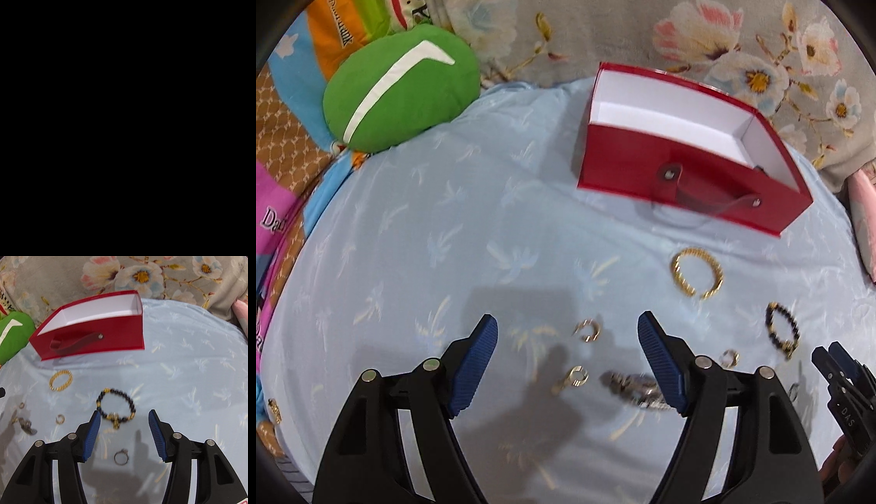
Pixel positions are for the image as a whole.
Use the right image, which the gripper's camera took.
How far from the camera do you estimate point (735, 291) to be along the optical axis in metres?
0.208

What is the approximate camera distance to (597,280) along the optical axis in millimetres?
212

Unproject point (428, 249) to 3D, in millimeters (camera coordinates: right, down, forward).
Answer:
(-144, -2, 221)

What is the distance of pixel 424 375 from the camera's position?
0.208 ft

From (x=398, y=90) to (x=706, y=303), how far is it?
0.582m

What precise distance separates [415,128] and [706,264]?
1.736 ft

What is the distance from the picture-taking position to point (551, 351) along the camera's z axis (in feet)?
0.575

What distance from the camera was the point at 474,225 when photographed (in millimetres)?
240

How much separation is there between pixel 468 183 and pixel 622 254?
20.5 centimetres

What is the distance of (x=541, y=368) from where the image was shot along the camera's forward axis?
0.549 ft

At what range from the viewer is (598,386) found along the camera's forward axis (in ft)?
0.527

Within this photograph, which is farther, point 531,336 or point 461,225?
point 461,225

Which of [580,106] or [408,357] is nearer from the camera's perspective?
[408,357]

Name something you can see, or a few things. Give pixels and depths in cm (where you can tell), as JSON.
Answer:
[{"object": "blurry silver chain", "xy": [634, 386]}, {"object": "small gold ring", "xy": [587, 331]}, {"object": "blue sheet", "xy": [449, 232], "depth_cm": 23.4}]

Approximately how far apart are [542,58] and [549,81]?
6.2 cm

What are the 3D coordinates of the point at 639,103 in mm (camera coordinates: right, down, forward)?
(139, -281, 374)

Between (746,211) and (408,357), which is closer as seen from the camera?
(408,357)

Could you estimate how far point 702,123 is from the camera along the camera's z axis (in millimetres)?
368
